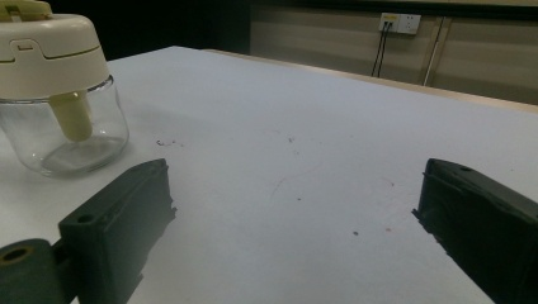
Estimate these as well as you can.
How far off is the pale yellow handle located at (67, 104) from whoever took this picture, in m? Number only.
0.206
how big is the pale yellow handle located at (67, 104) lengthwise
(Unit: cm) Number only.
3.7
